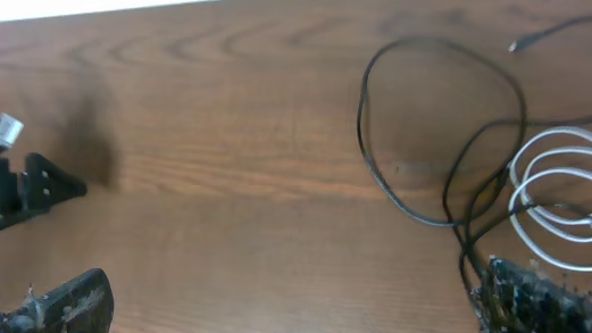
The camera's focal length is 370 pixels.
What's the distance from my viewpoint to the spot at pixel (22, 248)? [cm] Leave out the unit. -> 49.1
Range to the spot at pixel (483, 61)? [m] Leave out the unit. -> 0.477
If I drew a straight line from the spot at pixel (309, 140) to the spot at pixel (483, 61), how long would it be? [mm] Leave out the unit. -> 244
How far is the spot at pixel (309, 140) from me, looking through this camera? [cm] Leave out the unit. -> 47.6
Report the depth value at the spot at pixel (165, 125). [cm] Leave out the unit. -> 52.8
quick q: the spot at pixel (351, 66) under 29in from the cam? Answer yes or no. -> yes
